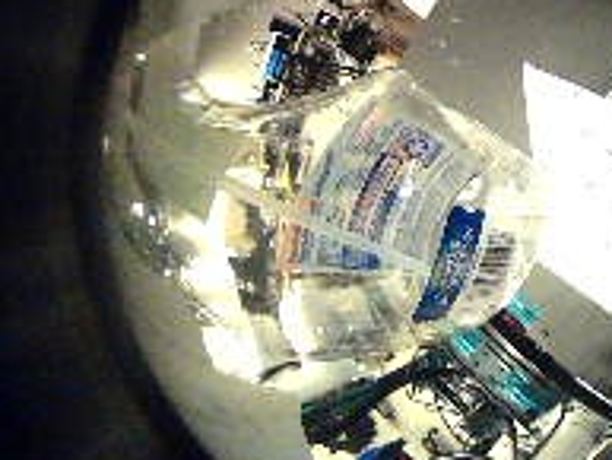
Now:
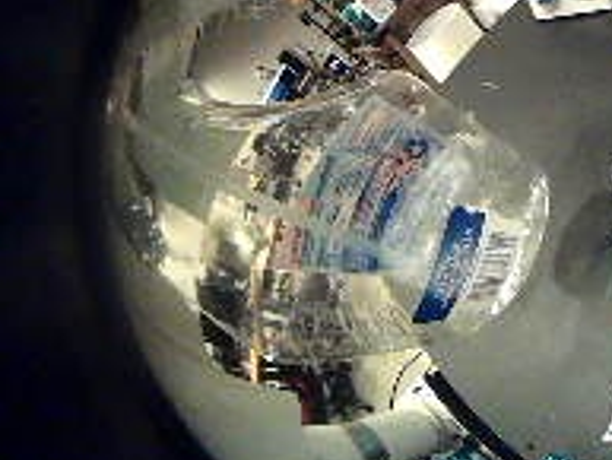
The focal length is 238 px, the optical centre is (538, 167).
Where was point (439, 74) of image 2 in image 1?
[422, 12]
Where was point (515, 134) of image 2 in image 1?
[473, 54]
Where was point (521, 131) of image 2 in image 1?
[478, 52]
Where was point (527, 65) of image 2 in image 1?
[484, 1]
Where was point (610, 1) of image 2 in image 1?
out of view
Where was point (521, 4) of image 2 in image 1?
out of view
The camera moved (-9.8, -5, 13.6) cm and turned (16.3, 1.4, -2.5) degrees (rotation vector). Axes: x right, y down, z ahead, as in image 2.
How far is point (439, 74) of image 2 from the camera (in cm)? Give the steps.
Match in image 1: (422, 12)
Lens distortion: too large to triangulate
Depth by eye ≈ 92.9 cm
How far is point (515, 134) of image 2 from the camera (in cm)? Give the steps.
Match in image 1: (473, 54)
Lens distortion: too large to triangulate
Depth by eye ≈ 33.9 cm
